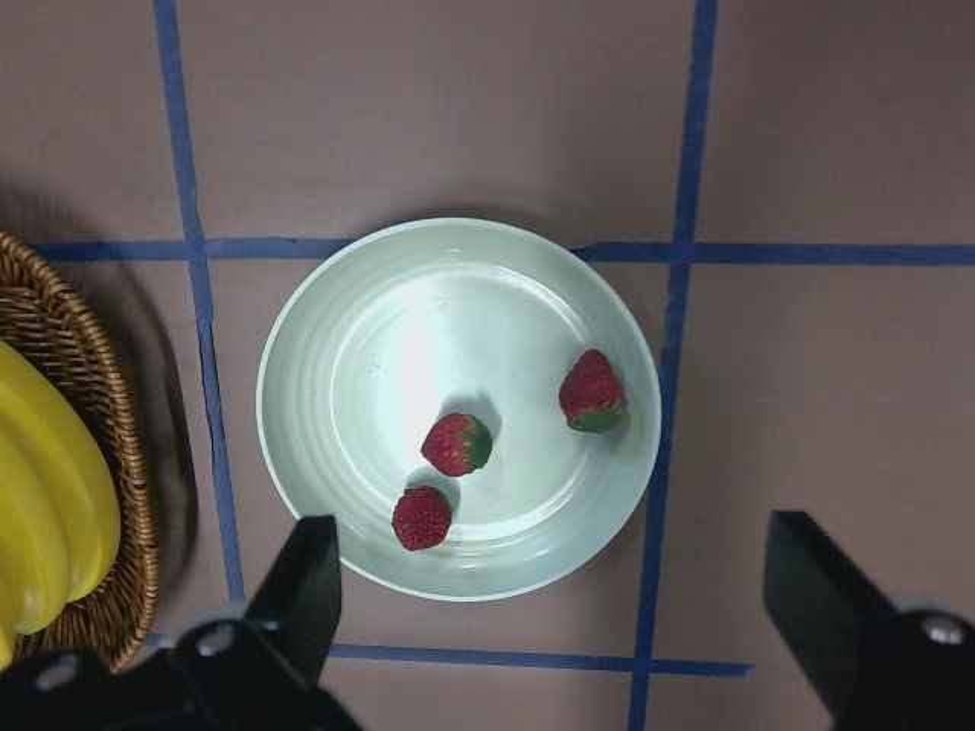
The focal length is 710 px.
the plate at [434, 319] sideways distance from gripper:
4.7 centimetres to the left.
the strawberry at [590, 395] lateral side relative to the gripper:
Right.
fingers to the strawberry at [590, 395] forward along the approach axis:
16.9 centimetres.
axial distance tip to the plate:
19.5 centimetres.
